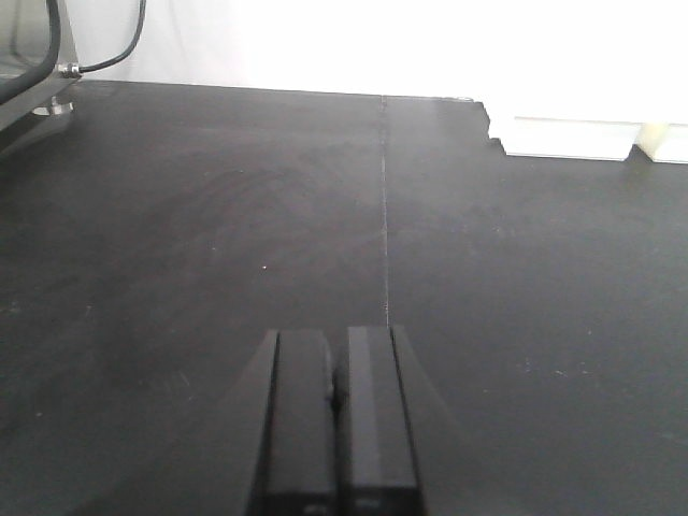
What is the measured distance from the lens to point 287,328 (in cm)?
34.9

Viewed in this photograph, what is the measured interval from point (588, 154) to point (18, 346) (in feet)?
1.849

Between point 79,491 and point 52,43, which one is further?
point 52,43

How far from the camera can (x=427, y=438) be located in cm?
7.8

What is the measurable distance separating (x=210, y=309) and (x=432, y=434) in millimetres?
303

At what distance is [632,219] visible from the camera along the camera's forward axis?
484 millimetres

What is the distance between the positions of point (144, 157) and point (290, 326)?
0.311m

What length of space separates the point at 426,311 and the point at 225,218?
19.7 centimetres

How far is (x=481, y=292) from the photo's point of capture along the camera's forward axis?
386 mm

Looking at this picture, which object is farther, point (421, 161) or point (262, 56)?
point (262, 56)

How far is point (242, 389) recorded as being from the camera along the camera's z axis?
0.092 metres

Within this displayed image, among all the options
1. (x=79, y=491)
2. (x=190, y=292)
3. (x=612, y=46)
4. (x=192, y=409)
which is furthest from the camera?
(x=612, y=46)

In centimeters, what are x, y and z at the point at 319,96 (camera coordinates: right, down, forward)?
(-1.7, -20.0, 76.1)

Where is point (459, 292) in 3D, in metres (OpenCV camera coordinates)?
(0.092, 0.042, 0.384)

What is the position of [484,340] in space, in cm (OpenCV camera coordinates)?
(9.9, 6.8, 34.5)

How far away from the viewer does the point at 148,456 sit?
0.269m

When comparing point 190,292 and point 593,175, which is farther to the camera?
point 593,175

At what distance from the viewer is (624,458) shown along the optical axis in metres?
0.275

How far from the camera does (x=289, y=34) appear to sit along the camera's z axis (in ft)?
2.476

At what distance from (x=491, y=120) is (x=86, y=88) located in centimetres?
55.5

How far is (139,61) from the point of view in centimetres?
79.2

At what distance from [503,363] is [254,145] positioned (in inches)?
15.05

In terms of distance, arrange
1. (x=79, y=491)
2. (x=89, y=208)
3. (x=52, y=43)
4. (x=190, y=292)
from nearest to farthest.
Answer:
(x=79, y=491) < (x=190, y=292) < (x=89, y=208) < (x=52, y=43)
